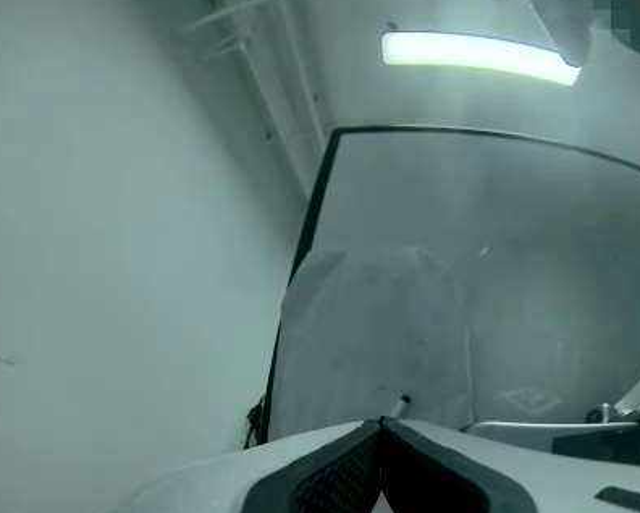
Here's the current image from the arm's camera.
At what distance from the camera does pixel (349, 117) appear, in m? About 2.303 metres
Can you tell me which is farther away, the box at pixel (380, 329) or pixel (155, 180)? Pixel (155, 180)
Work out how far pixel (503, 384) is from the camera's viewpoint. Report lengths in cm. About 18.0 centimetres
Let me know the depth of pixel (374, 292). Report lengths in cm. About 26.5 centimetres
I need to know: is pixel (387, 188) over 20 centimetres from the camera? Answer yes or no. Yes
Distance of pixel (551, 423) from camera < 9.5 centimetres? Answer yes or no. No
